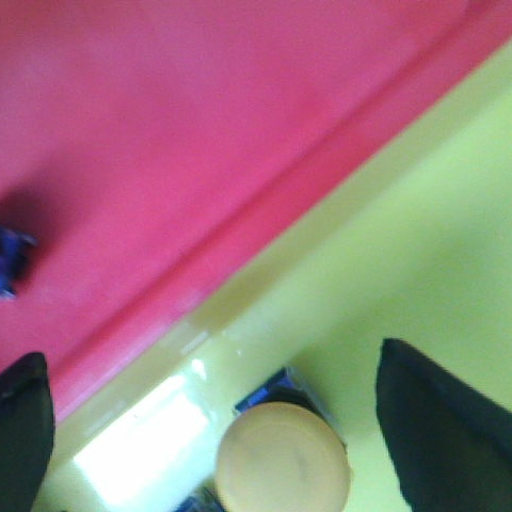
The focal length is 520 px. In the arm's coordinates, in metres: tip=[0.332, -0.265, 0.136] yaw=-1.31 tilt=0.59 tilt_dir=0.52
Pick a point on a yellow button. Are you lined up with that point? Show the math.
Yellow button: pixel (282, 459)
Where the gripper would land: (266, 372)
Gap right in the image ≈ 0.010 m
Gap up in the image ≈ -0.022 m
Image right, in the arm's axes = (cos(yaw), sin(yaw)) = (cos(-1.31), sin(-1.31)) = (0.258, -0.966)
Image up, in the arm's axes = (-sin(yaw), cos(yaw)) = (0.966, 0.258)
Move = gap right × image right + gap up × image up = 0.010 × (0.258, -0.966) + (-0.022) × (0.966, 0.258) = (-0.019, -0.015) m
Target = tip + move = (0.332, -0.265) + (-0.019, -0.015) = (0.313, -0.280) m
Distance to move = √((-0.019)² + (-0.015)²) = 0.024 m
Lined up (within 0.02 m)? 0.024 ≥ 0.02, so no
